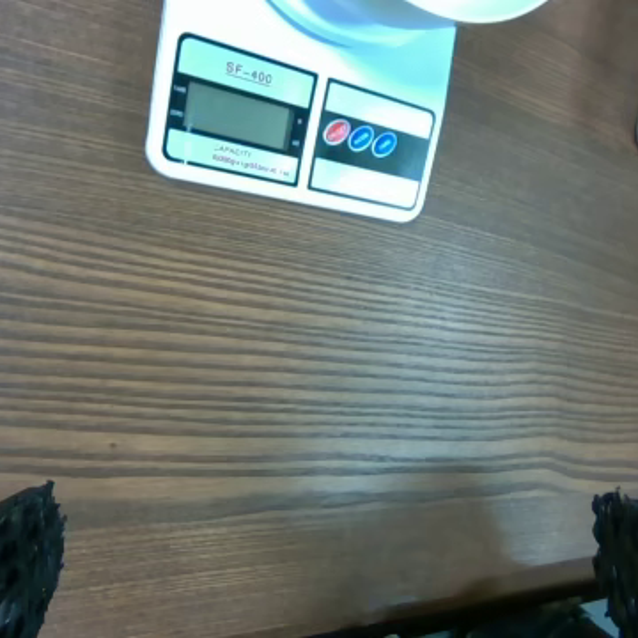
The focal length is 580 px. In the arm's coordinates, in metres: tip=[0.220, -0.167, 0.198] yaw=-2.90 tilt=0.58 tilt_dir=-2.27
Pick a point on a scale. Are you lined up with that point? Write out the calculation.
Scale: pixel (295, 117)
Spot straight below the gripper: (136, 339)
Offset right in the picture ≈ 0.073 m
Offset up in the picture ≈ 0.109 m
Picture right, in the arm's axes = (cos(yaw), sin(yaw)) = (cos(-2.90), sin(-2.90)) = (-0.971, -0.239)
Picture up, in the arm's axes = (-sin(yaw), cos(yaw)) = (0.239, -0.971)
Move = offset right · picture right + offset up · picture up = 0.073 · (-0.971, -0.239) + 0.109 · (0.239, -0.971) = (-0.045, -0.123) m
Target = tip + move = (0.220, -0.167) + (-0.045, -0.123) = (0.175, -0.290) m
Length of the move = √((-0.045)² + (-0.123)²) = 0.131 m
Lined up (within 0.02 m)? 0.131 ≥ 0.02, so no
